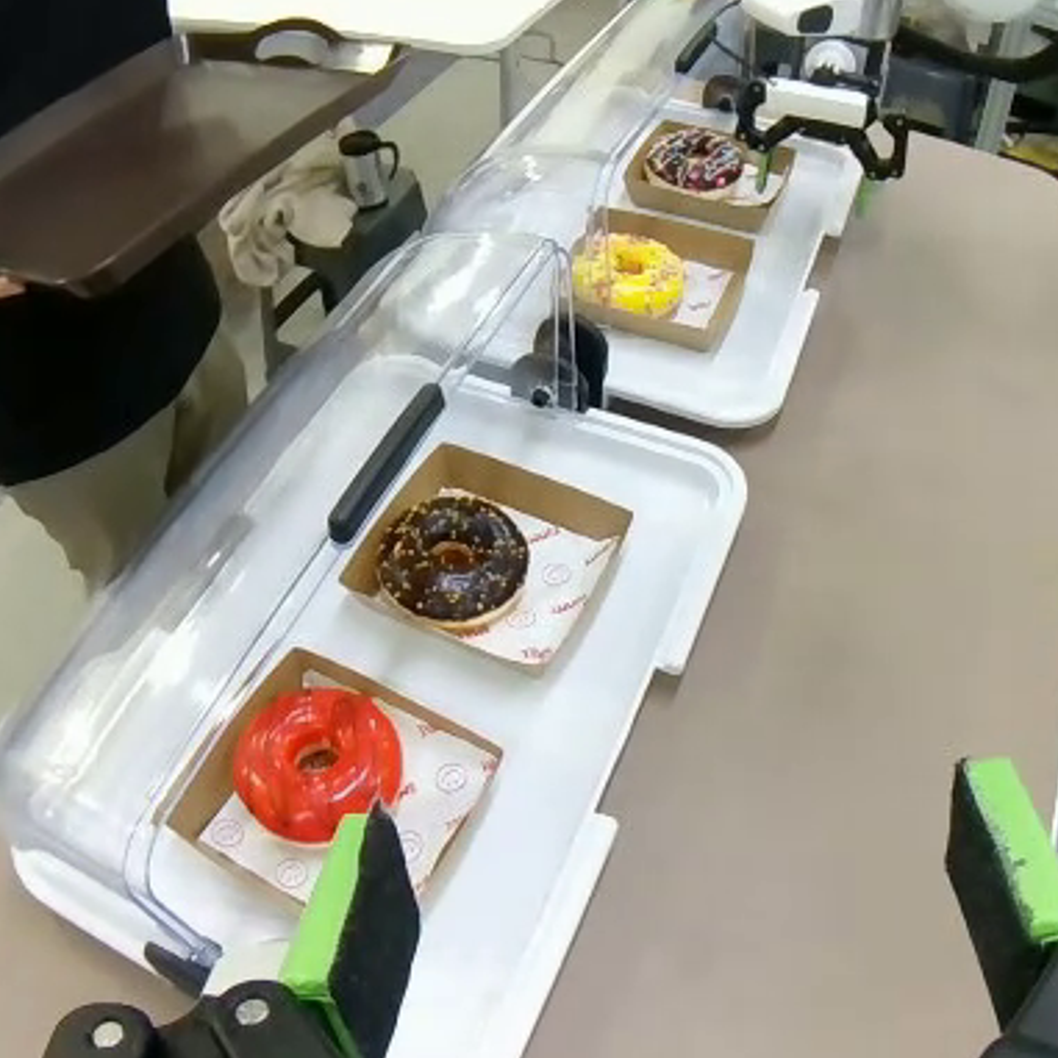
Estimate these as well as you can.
Side to side, the width of the chocolate donut at (456, 551) is about 93 mm.
Of the red-glazed donut at (320, 753) and the chocolate donut at (456, 551), the one nearer the lens is the red-glazed donut.
The distance of the chocolate donut at (456, 551) from the red-glazed donut at (320, 753) is about 155 mm.
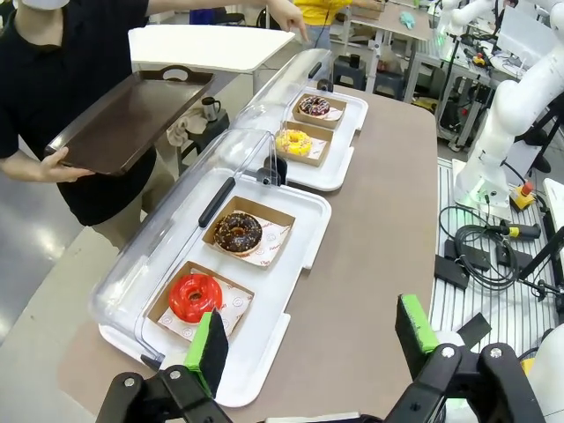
The distance of the red-glazed donut at (196, 294) from the chocolate donut at (238, 235) is about 138 mm.
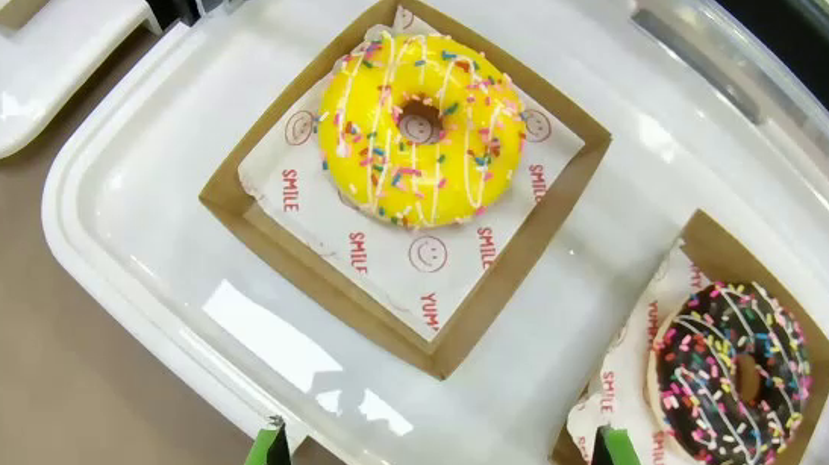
The distance of the sprinkled donut at (729, 380) from the yellow donut at (409, 184) is about 171 mm.
